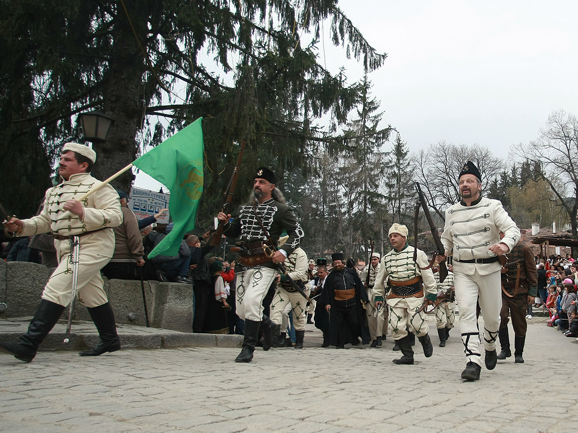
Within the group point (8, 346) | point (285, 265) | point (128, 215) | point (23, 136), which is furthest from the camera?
point (23, 136)

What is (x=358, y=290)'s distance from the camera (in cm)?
1207

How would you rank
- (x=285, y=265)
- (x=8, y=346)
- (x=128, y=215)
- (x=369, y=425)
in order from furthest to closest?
(x=285, y=265)
(x=128, y=215)
(x=8, y=346)
(x=369, y=425)

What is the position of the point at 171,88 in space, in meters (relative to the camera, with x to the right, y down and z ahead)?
(-2.74, -3.00, 13.74)

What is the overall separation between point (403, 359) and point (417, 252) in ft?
5.03

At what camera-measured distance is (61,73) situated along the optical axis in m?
10.9

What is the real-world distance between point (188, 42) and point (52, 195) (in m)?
7.48

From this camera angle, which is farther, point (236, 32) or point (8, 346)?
point (236, 32)

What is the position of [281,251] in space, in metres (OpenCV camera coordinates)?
(-0.08, 0.39, 6.46)

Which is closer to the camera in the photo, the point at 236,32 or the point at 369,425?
the point at 369,425

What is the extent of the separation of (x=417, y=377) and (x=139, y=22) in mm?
8753

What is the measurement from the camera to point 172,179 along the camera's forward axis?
6.68 metres

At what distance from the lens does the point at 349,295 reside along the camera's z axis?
11852mm

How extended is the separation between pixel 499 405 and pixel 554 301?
16116mm

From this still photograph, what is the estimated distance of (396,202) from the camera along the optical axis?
50.7m

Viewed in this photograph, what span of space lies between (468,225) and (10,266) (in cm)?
527

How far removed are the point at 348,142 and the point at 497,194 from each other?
60.0m

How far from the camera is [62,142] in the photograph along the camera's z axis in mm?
13086

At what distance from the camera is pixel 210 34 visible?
39.0ft

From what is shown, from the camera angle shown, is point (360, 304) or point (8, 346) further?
point (360, 304)

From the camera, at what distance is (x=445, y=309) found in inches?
489

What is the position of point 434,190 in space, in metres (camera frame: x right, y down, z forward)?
(12.89, -2.27, 51.91)

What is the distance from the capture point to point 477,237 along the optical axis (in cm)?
596
